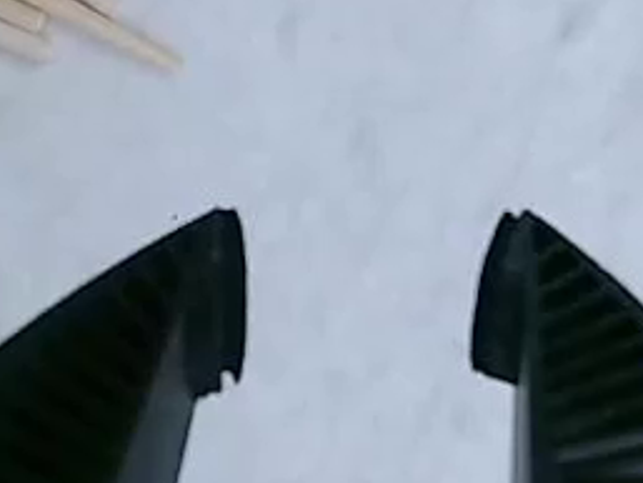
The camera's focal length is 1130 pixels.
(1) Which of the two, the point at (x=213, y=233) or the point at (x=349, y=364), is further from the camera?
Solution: The more distant is the point at (x=349, y=364).
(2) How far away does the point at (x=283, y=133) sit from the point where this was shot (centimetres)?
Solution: Roughly 26.2 cm.
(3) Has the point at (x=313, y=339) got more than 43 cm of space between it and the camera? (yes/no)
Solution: No.
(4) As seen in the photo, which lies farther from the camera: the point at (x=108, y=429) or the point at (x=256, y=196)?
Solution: The point at (x=256, y=196) lies farther out.
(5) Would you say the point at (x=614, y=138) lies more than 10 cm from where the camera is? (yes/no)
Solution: Yes.
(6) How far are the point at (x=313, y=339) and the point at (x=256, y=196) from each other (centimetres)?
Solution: About 3.7 cm.
